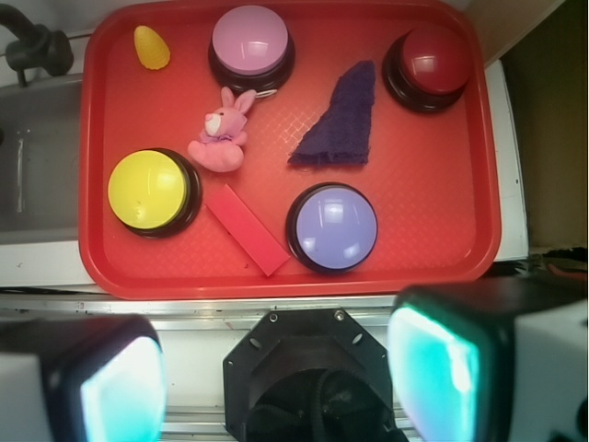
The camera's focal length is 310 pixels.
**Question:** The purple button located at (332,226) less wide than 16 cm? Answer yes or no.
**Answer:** Yes

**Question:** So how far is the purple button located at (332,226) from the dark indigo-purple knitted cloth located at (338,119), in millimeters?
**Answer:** I get 105 mm.

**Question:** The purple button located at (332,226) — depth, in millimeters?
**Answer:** Roughly 264 mm from the viewpoint.

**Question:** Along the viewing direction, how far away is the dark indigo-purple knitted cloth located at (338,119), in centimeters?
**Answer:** 29 cm from the camera.

